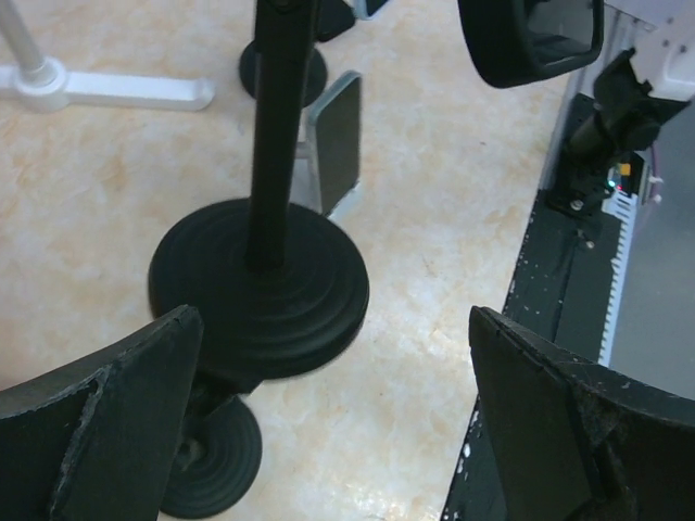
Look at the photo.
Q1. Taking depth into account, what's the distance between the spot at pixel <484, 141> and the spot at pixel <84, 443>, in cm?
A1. 60.6 cm

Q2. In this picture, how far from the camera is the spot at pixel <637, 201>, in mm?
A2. 616 mm

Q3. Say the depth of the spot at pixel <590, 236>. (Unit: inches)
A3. 22.8 in

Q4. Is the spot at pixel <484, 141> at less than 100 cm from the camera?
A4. yep

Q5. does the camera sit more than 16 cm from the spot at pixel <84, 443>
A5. nope

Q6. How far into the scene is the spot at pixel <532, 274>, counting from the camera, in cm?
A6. 54.9 cm

